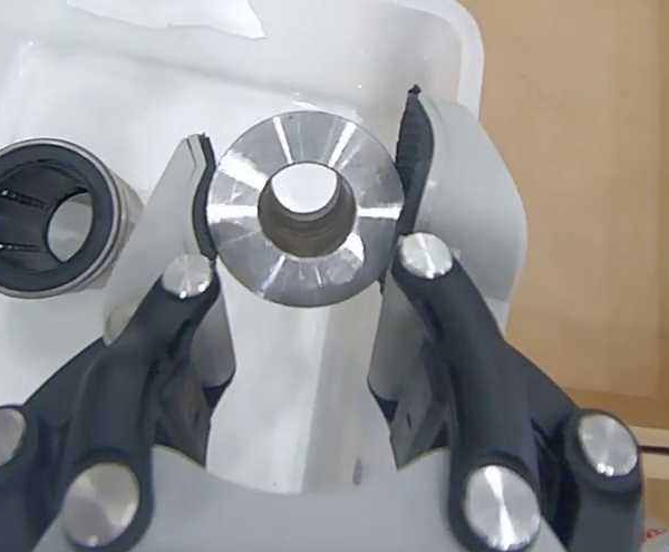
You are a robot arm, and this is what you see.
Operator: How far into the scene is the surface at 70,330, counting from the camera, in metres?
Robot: 0.239
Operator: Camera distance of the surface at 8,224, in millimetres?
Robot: 189
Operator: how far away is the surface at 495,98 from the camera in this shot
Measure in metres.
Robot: 0.272
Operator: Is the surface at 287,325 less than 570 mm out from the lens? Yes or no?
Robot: Yes
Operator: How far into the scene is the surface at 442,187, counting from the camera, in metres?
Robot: 0.100
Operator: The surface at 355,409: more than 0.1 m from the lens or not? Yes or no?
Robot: Yes
